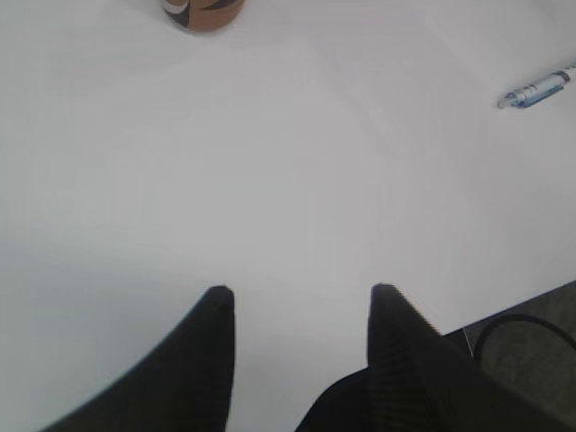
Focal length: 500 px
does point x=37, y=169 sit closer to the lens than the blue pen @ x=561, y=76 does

Yep.

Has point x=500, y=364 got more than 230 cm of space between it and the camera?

Nope.

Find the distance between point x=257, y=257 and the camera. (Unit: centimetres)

Depth: 32.6 cm.

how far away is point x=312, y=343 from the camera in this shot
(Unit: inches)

Maybe 13.0 in.

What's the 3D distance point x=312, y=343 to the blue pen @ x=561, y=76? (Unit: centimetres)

27.3 cm or so.

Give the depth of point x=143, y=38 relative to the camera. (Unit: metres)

About 0.324 m from the camera.

